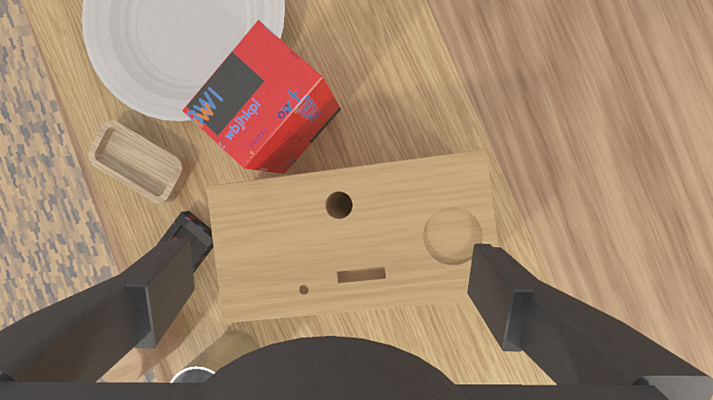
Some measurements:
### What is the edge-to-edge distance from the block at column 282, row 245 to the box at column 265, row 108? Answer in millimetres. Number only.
7

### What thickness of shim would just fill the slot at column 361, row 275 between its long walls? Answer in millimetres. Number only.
7

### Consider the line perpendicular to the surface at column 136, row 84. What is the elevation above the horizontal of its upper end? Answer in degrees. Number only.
65

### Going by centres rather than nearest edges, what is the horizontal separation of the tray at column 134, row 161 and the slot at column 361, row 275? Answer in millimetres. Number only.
208

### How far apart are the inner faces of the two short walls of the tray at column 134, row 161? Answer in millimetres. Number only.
70

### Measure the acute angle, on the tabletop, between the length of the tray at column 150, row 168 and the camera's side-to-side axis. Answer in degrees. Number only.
30

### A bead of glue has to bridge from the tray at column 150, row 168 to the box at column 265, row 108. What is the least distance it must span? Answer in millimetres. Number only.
52

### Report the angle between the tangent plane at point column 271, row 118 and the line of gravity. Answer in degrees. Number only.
90

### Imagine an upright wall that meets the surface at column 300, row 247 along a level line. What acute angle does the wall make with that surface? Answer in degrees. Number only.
90

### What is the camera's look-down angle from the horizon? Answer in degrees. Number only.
85

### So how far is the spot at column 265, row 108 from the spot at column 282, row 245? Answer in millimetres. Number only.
85

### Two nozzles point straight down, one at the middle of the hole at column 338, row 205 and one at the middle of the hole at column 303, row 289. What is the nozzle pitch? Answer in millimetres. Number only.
57

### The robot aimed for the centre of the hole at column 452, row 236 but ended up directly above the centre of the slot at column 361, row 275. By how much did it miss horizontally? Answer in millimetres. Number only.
60

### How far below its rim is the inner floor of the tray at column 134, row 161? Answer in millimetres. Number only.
8

